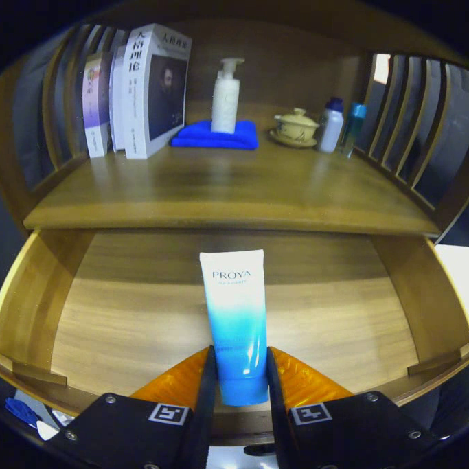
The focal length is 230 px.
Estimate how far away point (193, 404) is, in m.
0.07
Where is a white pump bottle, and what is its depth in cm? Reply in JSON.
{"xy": [226, 95], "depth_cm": 27.4}
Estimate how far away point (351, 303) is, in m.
0.28
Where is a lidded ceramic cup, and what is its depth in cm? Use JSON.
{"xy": [296, 126], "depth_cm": 31.2}
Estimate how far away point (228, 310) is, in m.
0.13
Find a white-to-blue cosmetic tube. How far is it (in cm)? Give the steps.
Location: (235, 312)
Endpoints: (211, 330), (266, 327)
Span in the image = sqrt((266 - 211)^2 + (330 - 327)^2) = 55 px
Physical span ≈ 3.4 cm
Depth = focal length * physical span / span in the image = 230 * 3.4 / 55 = 14.2 cm
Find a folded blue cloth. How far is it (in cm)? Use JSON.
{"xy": [213, 137], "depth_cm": 30.7}
